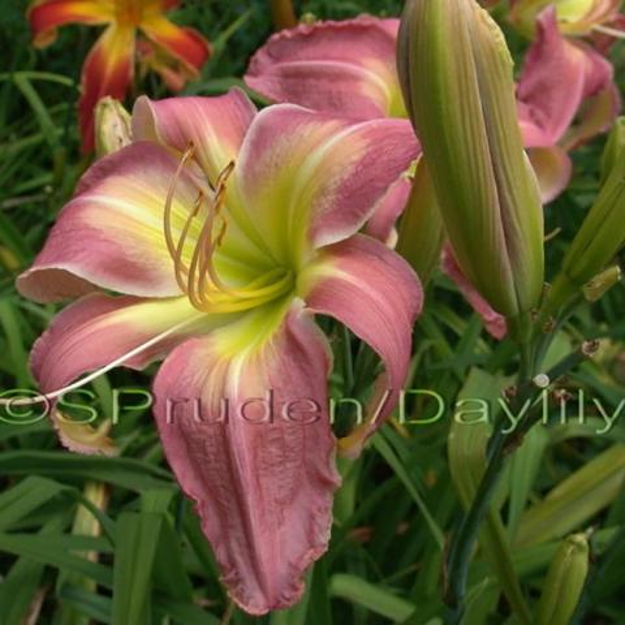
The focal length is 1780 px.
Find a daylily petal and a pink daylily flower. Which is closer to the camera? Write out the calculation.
Daylily petal: at (255, 451), depth ≈ 46.1 cm
Pink daylily flower: at (237, 309), depth ≈ 51.5 cm
Depths: 46.1 < 51.5
Closer: daylily petal
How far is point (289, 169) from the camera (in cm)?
51.9
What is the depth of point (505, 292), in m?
0.469
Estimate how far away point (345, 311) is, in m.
0.470
